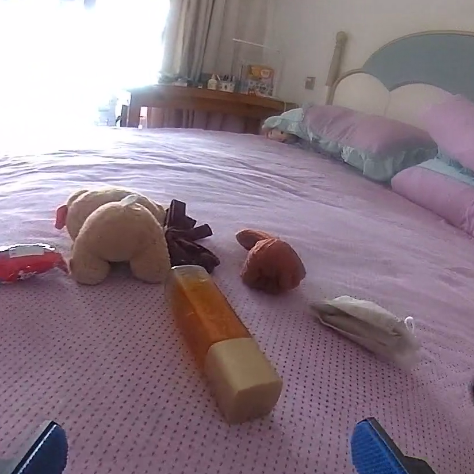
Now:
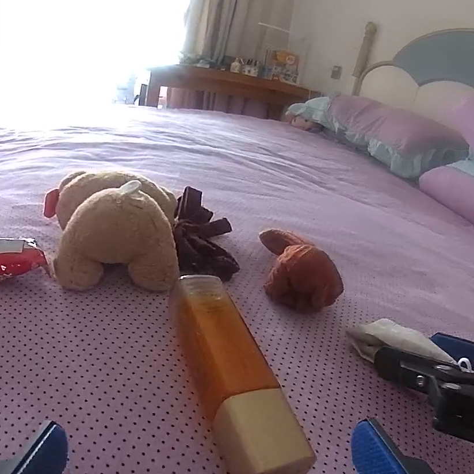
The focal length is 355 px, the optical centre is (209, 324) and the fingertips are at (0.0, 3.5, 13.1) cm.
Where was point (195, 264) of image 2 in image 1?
[183, 260]
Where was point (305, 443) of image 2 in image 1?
[274, 374]
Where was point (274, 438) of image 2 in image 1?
[249, 367]
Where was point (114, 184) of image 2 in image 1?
[115, 199]
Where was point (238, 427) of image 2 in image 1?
[221, 363]
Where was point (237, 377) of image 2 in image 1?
[219, 331]
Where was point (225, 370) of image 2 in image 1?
[209, 326]
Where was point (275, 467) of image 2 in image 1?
[250, 387]
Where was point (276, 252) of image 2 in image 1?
[249, 248]
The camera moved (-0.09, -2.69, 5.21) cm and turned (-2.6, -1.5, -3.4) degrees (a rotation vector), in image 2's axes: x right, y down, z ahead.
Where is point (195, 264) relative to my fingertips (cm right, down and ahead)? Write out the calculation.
Same point in image 1: (183, 260)
Lens distortion: small
Without the rotation = (183, 260) rotated by (2.6, 1.5, 3.4) degrees = (196, 242)
Disparity in y = 242 - 264 = -22 px
Pixels from centre = 242 - 324 = -82 px
Depth = (focal length * move down - pixels from centre * move ahead) / disparity = (355 * (-2.69) - (-82) * 5.21) / (-22) = (-954.95 - (-427.22)) / (-22) = -527.73 / (-22) = 24.0 cm
Right of the camera = (x - centre x) * depth / focal length = (195 - 209) * 24.0 / 355 = -0.9 cm
Down from the camera = (y - centre y) * depth / focal length = (264 - 324) * 24.0 / 355 = -4.1 cm
Offset = (right, down, depth) - fingertips = (-0.9, -4.1, 24.0) - (0.0, 3.5, 13.1) = (-0.9, -7.6, 10.9) cm
Between the fingers? no
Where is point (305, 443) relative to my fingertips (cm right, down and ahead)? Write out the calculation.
Same point in image 1: (274, 374)
Lens distortion: too large to triangulate
Depth by eye: about 12.7 cm
Right of the camera: about 3.7 cm
Down from the camera: about 4.6 cm
Offset = (right, down, depth) - fingertips = (3.7, 4.6, 12.7) - (0.0, 3.5, 13.1) = (3.7, 1.1, -0.4) cm
Between the fingers? maybe
